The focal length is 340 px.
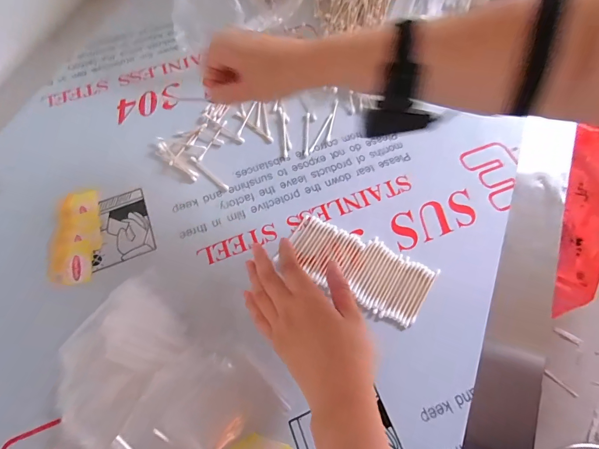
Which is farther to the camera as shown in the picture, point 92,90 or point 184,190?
point 92,90

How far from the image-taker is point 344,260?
0.388 meters

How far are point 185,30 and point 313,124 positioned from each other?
0.237m

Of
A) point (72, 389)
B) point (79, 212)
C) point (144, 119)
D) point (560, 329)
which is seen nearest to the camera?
point (72, 389)

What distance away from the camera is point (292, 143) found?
0.457 metres

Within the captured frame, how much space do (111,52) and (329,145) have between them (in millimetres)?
383

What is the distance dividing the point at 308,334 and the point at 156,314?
0.558 ft

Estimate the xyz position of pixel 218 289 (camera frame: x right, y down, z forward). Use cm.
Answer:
(-9.0, 7.3, 37.7)

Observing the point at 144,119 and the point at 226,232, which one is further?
the point at 144,119

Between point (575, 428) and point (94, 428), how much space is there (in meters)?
0.921

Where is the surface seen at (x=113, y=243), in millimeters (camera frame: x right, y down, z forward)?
(-223, 23, 406)

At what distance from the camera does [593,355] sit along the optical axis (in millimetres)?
779

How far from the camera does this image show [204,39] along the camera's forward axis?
20.07 inches

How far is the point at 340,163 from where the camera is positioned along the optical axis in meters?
0.445

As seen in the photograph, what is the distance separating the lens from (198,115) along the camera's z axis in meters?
0.474

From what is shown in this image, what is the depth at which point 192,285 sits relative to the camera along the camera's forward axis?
37.8 centimetres

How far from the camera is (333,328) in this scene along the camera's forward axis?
11.50 inches

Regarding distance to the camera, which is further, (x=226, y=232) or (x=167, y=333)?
(x=226, y=232)

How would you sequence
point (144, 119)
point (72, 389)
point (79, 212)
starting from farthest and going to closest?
point (144, 119)
point (79, 212)
point (72, 389)

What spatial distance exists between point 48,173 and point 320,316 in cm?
45.2

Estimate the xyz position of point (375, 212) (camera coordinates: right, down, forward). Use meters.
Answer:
(0.093, -0.015, 0.418)

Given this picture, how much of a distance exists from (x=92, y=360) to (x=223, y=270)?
0.153m

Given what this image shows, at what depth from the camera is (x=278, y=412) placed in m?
0.330
